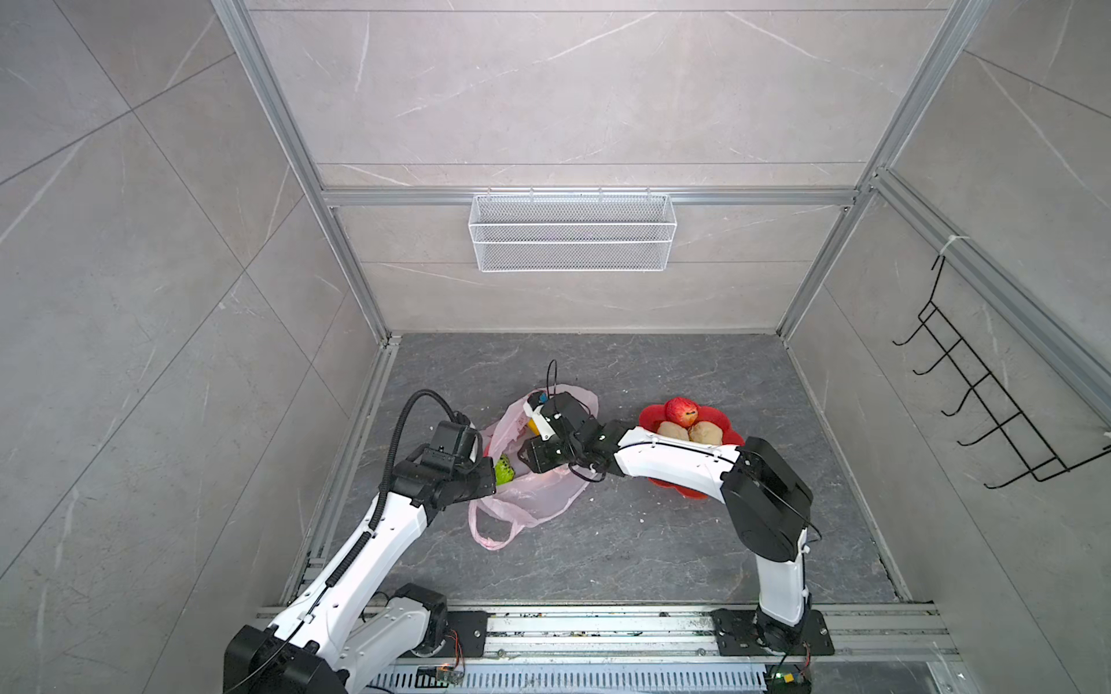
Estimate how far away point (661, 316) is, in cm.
122.3
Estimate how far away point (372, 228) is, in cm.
101.2
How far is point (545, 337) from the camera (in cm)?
122.4
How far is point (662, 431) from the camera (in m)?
0.976
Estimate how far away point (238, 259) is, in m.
0.726
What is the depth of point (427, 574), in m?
0.822
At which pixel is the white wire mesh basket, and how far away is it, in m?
(506, 235), 0.908 m
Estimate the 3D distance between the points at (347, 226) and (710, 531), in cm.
107.8
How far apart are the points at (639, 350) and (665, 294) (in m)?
0.172
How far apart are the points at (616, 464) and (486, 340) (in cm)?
68.9
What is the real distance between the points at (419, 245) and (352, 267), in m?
0.183
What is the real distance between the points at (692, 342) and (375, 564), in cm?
99.4
